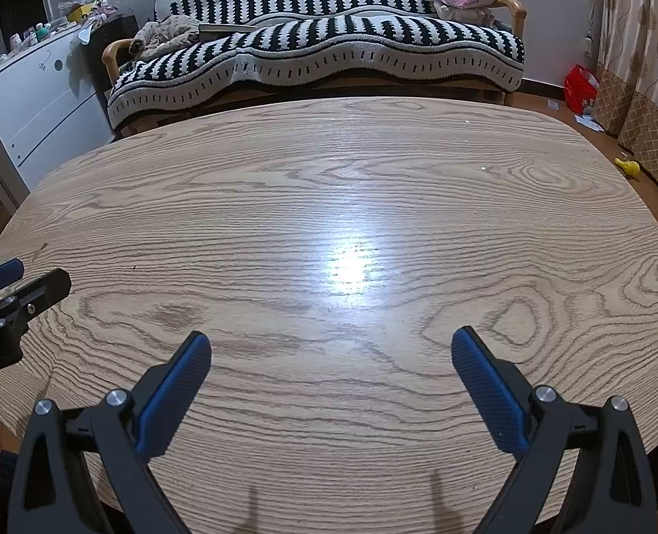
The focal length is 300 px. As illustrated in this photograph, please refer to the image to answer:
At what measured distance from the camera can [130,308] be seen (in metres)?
0.22

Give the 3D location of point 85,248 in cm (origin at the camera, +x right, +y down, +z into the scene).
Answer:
(-29.7, -1.7, 27.8)

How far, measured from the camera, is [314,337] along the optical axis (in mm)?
200

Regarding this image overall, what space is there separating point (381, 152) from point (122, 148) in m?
0.47

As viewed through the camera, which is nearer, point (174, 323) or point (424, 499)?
point (424, 499)

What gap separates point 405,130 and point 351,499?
1.271ft

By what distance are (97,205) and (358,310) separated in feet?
1.28

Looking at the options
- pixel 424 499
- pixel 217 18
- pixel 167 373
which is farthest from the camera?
pixel 217 18

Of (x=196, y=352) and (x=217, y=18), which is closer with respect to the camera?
(x=196, y=352)

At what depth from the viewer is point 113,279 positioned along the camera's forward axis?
245mm

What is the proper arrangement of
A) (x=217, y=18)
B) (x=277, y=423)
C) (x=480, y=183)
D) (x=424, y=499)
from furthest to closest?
(x=217, y=18) > (x=480, y=183) > (x=277, y=423) > (x=424, y=499)

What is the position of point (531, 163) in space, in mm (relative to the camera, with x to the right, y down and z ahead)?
(254, -125, 297)

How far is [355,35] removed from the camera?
0.76 metres

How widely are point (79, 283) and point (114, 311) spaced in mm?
85

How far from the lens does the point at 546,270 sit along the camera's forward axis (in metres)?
0.21

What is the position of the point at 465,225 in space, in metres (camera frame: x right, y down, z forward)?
(0.121, -0.035, 0.246)

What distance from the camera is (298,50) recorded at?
2.557ft

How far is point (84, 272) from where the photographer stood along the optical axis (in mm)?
255

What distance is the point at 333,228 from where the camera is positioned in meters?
0.26

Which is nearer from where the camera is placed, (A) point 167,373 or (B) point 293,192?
(A) point 167,373

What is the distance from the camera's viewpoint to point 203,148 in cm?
37.4

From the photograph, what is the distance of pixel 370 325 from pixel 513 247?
14.6 cm

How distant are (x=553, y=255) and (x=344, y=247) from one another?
191mm
